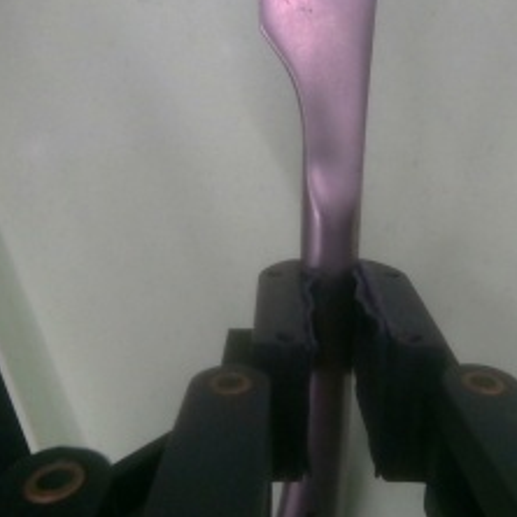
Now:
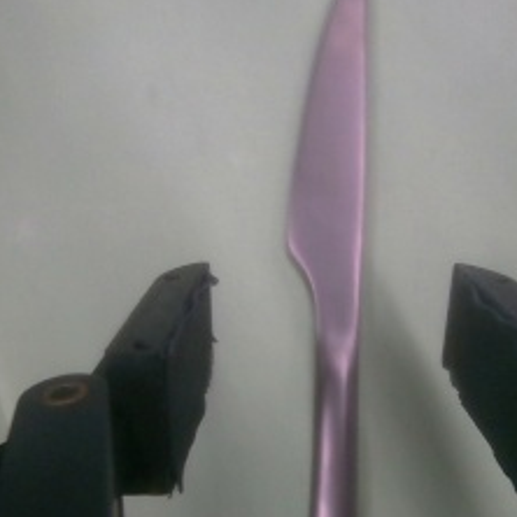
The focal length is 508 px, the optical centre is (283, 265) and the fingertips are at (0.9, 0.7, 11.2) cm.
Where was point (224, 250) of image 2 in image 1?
[219, 143]
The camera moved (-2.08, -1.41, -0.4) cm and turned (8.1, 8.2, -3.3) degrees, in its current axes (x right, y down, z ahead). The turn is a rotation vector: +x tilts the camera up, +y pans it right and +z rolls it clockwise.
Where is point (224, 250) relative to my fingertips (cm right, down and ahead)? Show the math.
Match in image 1: (219, 143)
Lens distortion: small
Corrected for the turn = (219, 143) rotated by (-8.1, -8.2, 3.3) degrees = (151, 209)
Parallax in x = 151 - 224 = -73 px
Pixels from centre = 151 - 283 = -132 px
Depth = (focal length * move right - pixels from centre * move ahead) / parallax = (508 * (-2.08) - (-132) * (-0.4)) / (-73) = (-1056.64 - 52.8) / (-73) = -1109.44 / (-73) = 15.2 cm
Right of the camera = (x - centre x) * depth / focal length = (224 - 283) * 15.2 / 508 = -1.8 cm
Down from the camera = (y - centre y) * depth / focal length = (250 - 265) * 15.2 / 508 = -0.4 cm
Offset = (right, down, depth) - fingertips = (-1.8, -0.4, 15.2) - (0.9, 0.7, 11.2) = (-2.7, -1.1, 4.0) cm
Between the fingers? no
